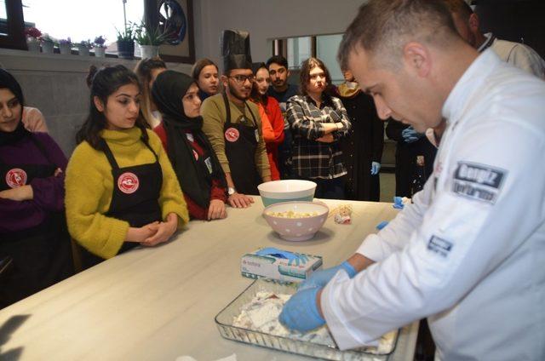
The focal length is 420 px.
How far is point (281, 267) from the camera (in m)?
1.160
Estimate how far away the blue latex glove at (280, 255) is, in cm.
119.3
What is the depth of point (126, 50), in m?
3.840
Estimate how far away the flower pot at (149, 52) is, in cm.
394.9
